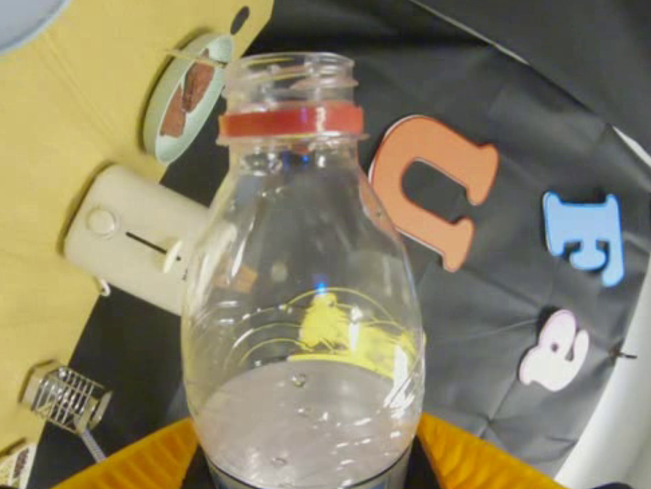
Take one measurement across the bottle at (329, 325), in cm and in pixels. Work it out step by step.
Physical size ≈ 5.5 cm
Edge pixels: (181, 325), (421, 325)
Size in pixels = 421 − 181 = 240 px
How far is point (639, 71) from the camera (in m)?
0.869
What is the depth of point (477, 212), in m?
0.976
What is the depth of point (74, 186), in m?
0.420
